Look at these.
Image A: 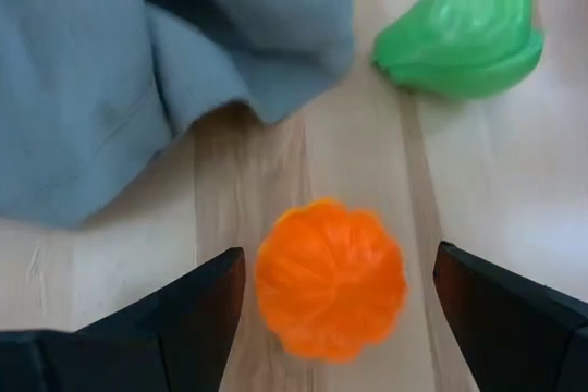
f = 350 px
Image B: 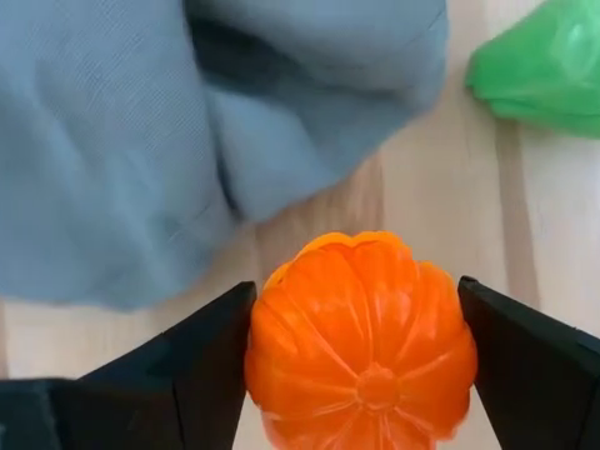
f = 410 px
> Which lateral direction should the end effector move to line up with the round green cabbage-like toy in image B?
Right.
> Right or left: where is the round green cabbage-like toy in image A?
Right.
